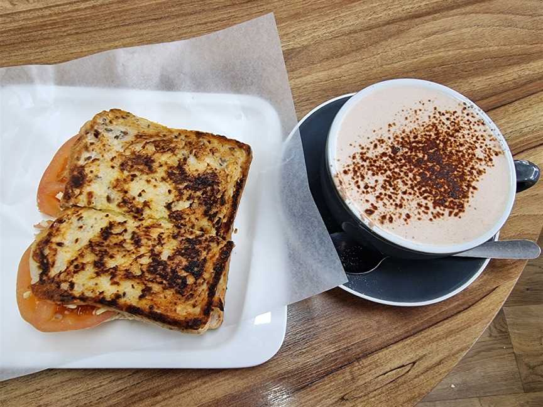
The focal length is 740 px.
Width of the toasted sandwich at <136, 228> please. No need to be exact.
149 mm.
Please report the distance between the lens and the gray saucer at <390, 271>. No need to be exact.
475 mm.
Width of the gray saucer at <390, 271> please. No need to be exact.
143 mm.
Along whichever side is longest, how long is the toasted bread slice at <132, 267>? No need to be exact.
123 mm.
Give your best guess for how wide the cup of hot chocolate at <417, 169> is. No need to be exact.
111 mm.
